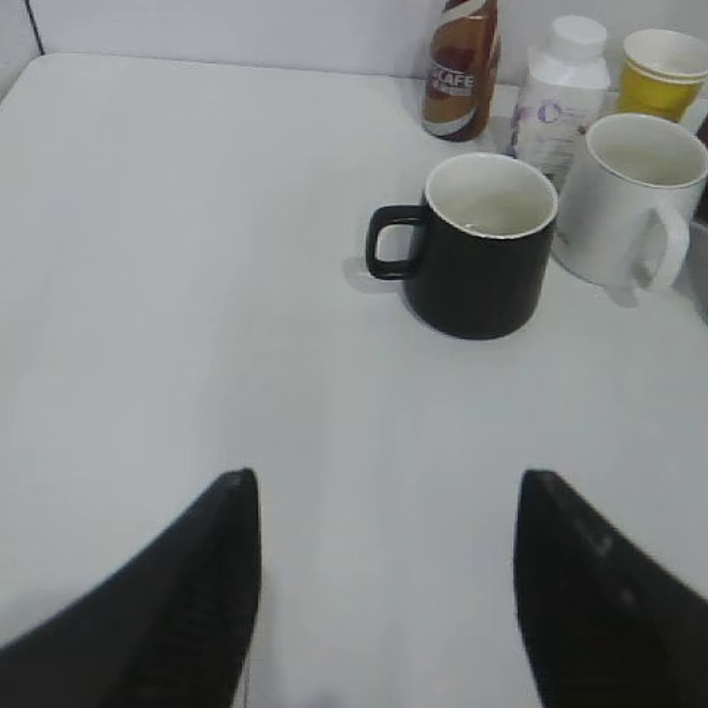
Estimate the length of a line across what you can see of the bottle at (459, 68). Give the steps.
Physical span ≈ 5.1 cm
Endpoints: (431, 65), (496, 73)
Apparent span = √((496 - 431)² + (73 - 65)²) = 65 px
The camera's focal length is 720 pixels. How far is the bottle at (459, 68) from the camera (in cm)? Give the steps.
Depth = focal length × physical span / apparent span = 720 × 5.1 / 65 = 56.5 cm
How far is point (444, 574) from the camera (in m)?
0.35
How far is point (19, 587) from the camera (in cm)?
33.5
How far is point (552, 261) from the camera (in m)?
0.52
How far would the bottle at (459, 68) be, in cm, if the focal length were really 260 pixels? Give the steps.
Depth = focal length × physical span / apparent span = 260 × 5.1 / 65 = 20.4 cm
